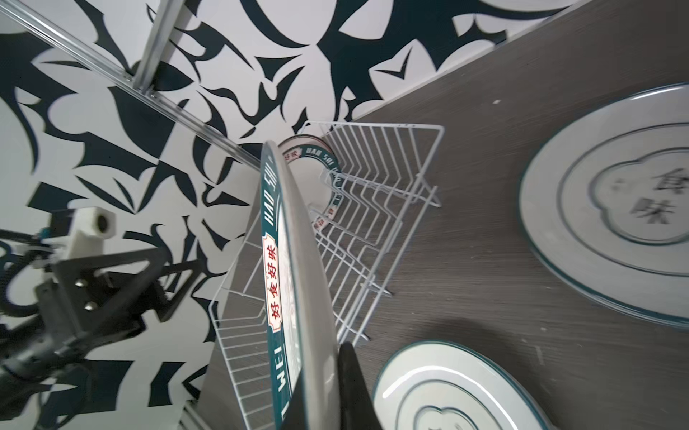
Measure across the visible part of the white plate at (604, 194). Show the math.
Physical size ≈ 18.7 cm
Edges: (604, 107), (604, 304)
Size in pixels = 304 - 107 = 197 px
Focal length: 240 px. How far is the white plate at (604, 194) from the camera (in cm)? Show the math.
Distance = focal length · physical size / size in pixels = 240 · 18.7 / 197 = 22.8 cm
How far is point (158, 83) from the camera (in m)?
0.693
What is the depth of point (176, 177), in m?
0.728
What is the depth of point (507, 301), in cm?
28.0
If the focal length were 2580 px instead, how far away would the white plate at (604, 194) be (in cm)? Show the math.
Distance = focal length · physical size / size in pixels = 2580 · 18.7 / 197 = 244.9 cm
